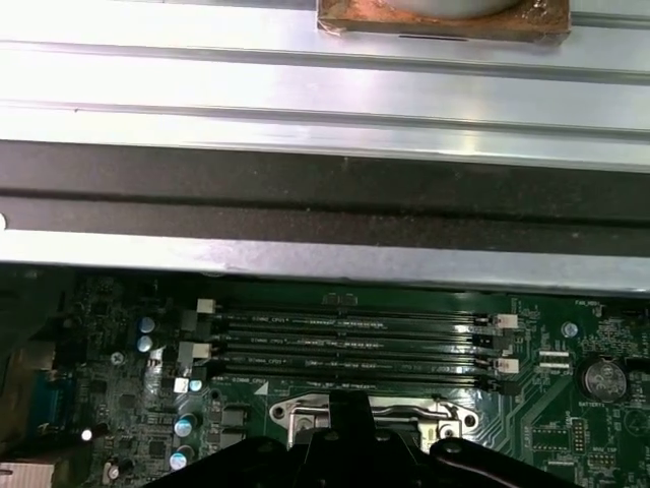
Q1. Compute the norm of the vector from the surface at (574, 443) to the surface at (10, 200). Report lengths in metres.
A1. 0.243 m

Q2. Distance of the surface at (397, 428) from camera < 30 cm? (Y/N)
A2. Y

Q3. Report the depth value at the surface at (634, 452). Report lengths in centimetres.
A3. 19.7 cm

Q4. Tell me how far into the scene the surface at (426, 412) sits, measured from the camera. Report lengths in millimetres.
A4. 195 mm

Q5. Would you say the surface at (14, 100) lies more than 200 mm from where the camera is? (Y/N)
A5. Y

